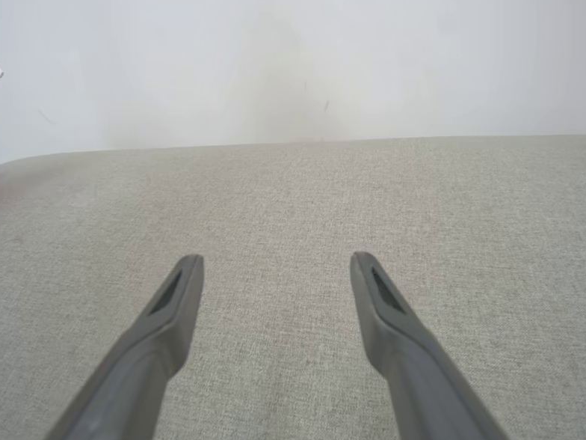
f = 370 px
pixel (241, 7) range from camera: 0.576 m
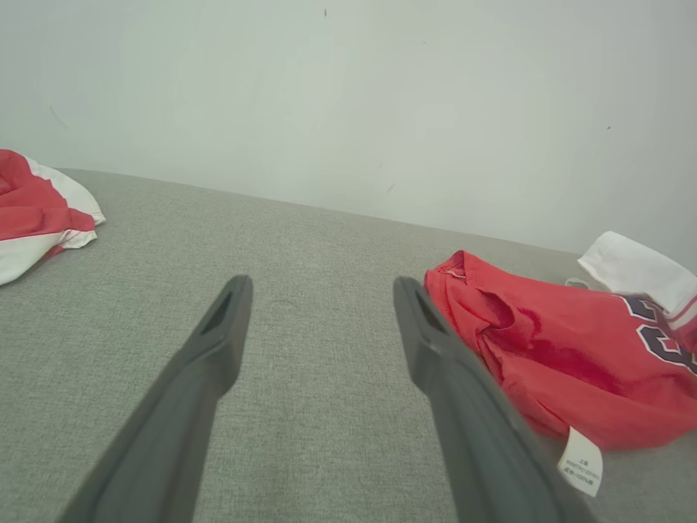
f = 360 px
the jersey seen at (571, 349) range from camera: 0.285 m
